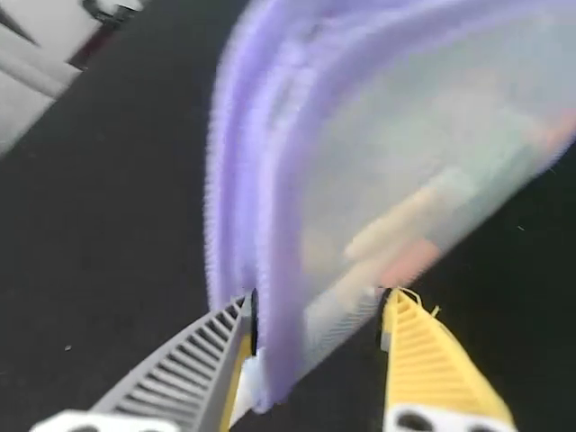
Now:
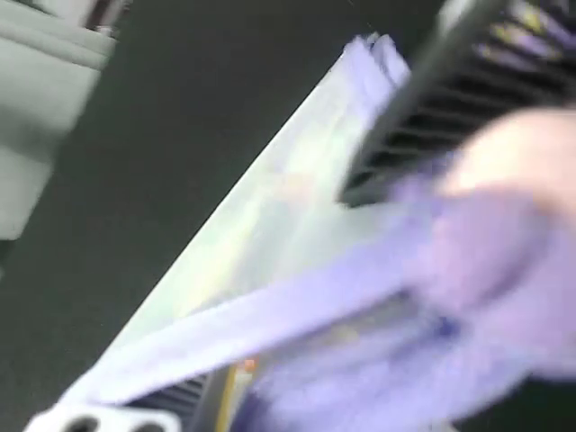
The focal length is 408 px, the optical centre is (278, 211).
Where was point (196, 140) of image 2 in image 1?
[105, 160]
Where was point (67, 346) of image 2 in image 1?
out of view
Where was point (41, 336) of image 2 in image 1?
out of view
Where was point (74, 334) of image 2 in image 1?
out of view
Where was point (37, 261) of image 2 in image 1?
out of view
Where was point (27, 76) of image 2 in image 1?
out of view
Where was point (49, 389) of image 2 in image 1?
out of view
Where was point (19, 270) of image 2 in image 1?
out of view
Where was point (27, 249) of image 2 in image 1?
out of view
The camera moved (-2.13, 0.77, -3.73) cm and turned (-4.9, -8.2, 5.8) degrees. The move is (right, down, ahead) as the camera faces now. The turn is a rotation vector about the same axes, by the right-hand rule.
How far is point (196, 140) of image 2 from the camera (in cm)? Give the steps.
In image 1: (105, 160)
Lens distortion: small
Corrected for the turn = (105, 160) rotated by (4.9, 8.2, -5.8) degrees = (163, 142)
Shift in x = 163 - 196 = -33 px
Pixels from centre = 163 - 278 = -115 px
Depth = (focal length × move right - pixels from centre × move ahead) / shift = (408 × (-2.13) - (-115) × (-3.73)) / (-33) = (-869.04 - 428.95) / (-33) = -1297.99 / (-33) = 39.3 cm
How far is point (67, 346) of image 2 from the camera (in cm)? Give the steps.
In image 1: out of view, so can't triangulate
Depth by eye ≈ 41.7 cm
